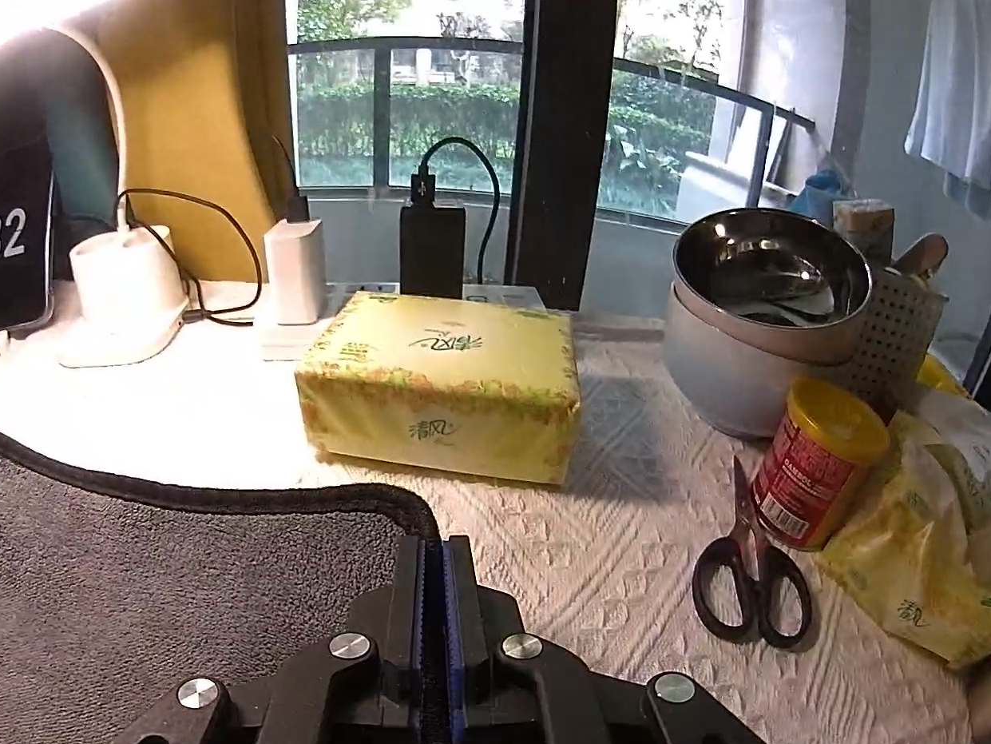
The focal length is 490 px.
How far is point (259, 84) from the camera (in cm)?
26.1
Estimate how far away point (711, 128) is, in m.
1.636
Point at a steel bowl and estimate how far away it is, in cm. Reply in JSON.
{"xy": [777, 280], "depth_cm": 22.4}
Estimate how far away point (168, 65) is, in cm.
22.9
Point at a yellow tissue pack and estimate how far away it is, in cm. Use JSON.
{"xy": [426, 382], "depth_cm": 20.0}
